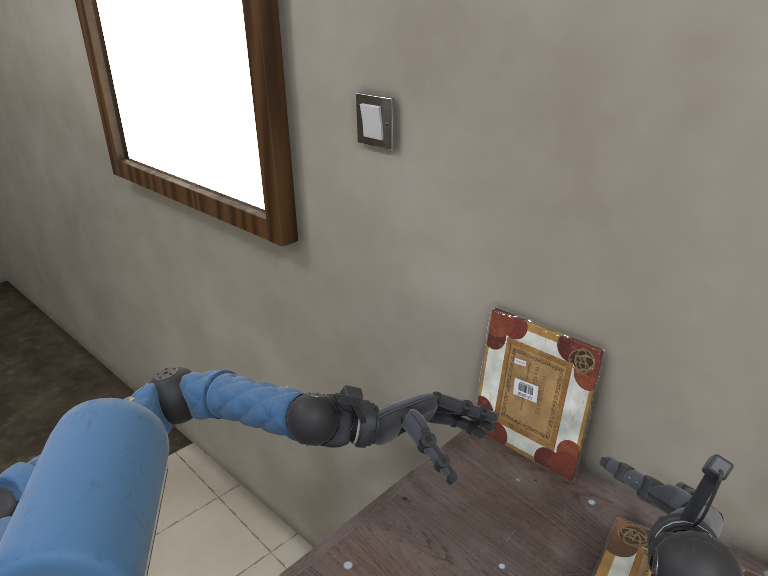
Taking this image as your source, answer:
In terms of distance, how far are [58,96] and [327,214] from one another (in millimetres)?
1318

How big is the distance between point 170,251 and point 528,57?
4.306 feet

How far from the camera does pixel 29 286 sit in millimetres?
3179

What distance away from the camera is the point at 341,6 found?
103.0cm

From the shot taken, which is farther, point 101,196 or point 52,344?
point 52,344

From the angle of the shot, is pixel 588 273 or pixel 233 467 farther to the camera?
pixel 233 467

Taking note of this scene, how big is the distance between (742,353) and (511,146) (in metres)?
0.40

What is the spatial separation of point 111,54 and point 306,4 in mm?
817

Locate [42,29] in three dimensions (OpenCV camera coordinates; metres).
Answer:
(-1.061, -0.803, 1.932)

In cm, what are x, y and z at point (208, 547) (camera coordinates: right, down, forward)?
(-52.2, 77.1, 184.9)

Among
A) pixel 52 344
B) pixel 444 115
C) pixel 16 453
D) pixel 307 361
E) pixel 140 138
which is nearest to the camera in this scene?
pixel 444 115

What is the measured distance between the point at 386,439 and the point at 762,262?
516 millimetres

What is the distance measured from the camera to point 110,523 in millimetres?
499

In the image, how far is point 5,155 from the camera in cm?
267.9

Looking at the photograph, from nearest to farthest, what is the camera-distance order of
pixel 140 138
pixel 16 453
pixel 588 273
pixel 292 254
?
pixel 588 273 < pixel 292 254 < pixel 140 138 < pixel 16 453

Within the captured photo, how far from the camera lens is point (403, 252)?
1.13m

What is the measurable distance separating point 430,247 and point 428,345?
20.0 centimetres

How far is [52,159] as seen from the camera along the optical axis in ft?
7.47

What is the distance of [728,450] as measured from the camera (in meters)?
0.82

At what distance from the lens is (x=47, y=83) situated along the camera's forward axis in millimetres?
2057

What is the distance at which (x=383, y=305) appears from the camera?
4.008ft

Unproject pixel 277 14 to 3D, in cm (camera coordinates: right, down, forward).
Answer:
(-19.5, -50.2, 114.1)

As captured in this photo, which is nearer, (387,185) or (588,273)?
(588,273)
